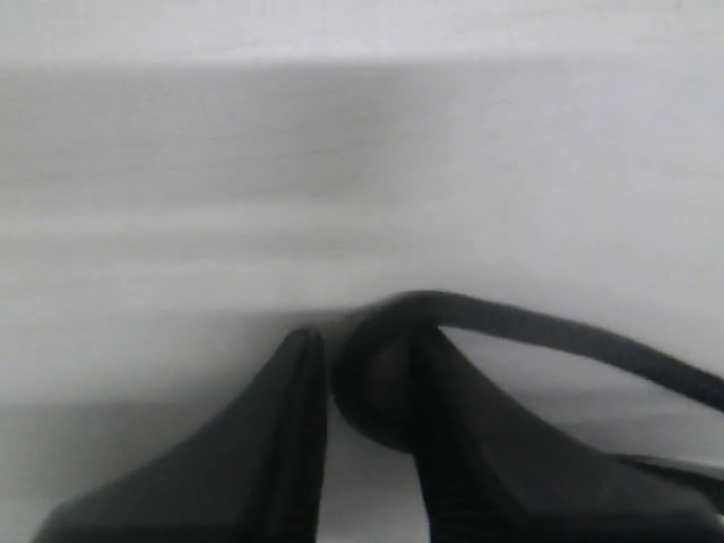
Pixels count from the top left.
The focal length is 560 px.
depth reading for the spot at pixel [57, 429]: 0.133 metres.
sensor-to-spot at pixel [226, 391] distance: 0.131 metres.
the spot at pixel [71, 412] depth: 0.132 metres.
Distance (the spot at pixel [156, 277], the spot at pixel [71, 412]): 0.039 metres.
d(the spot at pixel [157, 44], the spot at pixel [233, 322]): 0.062 metres.
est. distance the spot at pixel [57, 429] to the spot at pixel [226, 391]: 0.041 metres.
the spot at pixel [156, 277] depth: 0.126 metres.
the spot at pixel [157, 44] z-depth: 0.116 metres.
